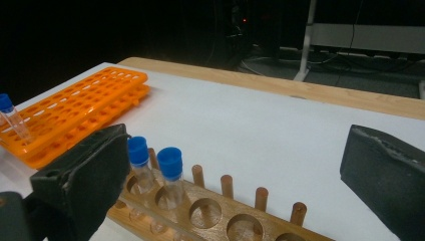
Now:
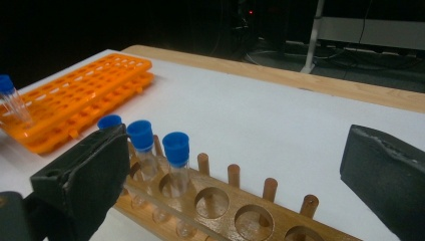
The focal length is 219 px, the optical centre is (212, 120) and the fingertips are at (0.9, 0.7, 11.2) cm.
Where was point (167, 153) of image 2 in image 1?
[162, 167]
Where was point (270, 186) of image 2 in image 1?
[261, 195]
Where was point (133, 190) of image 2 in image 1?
[131, 203]
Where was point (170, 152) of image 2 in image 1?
[165, 166]
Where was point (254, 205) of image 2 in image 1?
[245, 214]
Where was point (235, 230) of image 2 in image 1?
[227, 239]
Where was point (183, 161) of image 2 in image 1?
[177, 175]
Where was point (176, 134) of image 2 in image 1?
[170, 149]
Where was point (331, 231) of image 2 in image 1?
[316, 237]
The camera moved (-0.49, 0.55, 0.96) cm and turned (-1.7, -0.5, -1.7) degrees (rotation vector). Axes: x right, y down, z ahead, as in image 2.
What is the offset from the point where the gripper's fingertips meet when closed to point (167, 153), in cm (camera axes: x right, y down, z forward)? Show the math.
Same point in image 1: (162, 167)
Lens distortion: small
Corrected for the turn = (162, 167) rotated by (1.7, 0.5, 1.7) degrees = (163, 159)
Shift in y = 159 - 153 = 6 px, too small to triangulate
Depth by eye: about 13.1 cm
Right of the camera = (x - centre x) * depth / focal length = (167 - 212) * 13.1 / 219 = -2.7 cm
Down from the camera = (y - centre y) * depth / focal length = (153 - 120) * 13.1 / 219 = 2.0 cm
Offset = (right, down, depth) - fingertips = (-2.7, 2.0, 13.1) - (0.9, 0.7, 11.2) = (-3.6, 1.3, 1.9) cm
Would closing now pinch that exact spot? no
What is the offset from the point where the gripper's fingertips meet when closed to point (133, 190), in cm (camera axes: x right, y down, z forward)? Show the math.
Same point in image 1: (131, 203)
Lens distortion: small
Corrected for the turn = (131, 203) rotated by (1.7, 0.5, 1.7) degrees = (132, 193)
Shift in y = 193 - 190 = 3 px, too small to triangulate
Depth by eye: about 16.1 cm
Right of the camera = (x - centre x) * depth / focal length = (133 - 212) * 16.1 / 219 = -5.8 cm
Down from the camera = (y - centre y) * depth / focal length = (190 - 120) * 16.1 / 219 = 5.1 cm
Offset = (right, down, depth) - fingertips = (-5.8, 5.1, 16.1) - (0.9, 0.7, 11.2) = (-6.7, 4.4, 4.9) cm
Would closing now pinch that exact spot? no
